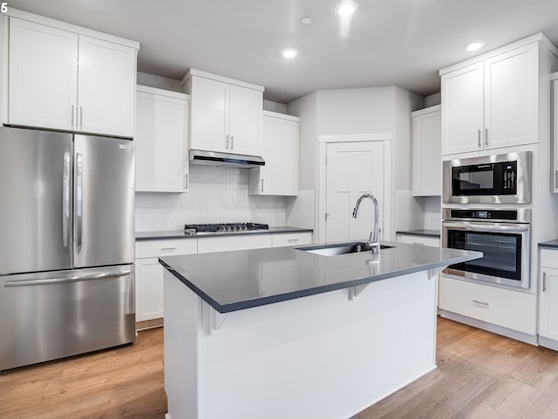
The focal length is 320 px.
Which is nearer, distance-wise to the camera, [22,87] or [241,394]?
[241,394]

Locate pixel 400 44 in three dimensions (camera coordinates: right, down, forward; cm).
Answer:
(110, -149, 287)

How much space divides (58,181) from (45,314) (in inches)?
39.0

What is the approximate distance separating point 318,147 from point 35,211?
2.96 meters

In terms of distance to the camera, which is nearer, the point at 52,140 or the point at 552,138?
the point at 52,140

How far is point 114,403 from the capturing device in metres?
1.90

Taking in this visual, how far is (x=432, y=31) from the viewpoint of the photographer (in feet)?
8.70

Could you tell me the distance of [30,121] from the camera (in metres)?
2.39

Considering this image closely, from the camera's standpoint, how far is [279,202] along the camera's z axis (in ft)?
14.8

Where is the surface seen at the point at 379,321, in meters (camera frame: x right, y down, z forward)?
(0.59, 0.66, 1.88)

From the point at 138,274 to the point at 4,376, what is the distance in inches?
43.6

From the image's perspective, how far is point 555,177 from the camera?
9.17ft

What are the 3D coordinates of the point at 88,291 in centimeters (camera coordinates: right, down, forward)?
(-149, 65, 248)

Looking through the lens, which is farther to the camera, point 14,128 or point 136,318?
point 136,318

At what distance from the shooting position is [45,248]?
2.31 m

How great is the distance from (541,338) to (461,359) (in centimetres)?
85

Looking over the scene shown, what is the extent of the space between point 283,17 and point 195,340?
7.81 feet

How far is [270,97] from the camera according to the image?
4.37 meters

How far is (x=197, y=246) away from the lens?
10.5 ft

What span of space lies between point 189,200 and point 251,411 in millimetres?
2734

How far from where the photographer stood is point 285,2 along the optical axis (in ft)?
7.49

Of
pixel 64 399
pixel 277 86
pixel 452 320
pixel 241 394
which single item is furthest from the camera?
pixel 277 86

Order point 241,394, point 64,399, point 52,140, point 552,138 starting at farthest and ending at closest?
1. point 552,138
2. point 52,140
3. point 64,399
4. point 241,394
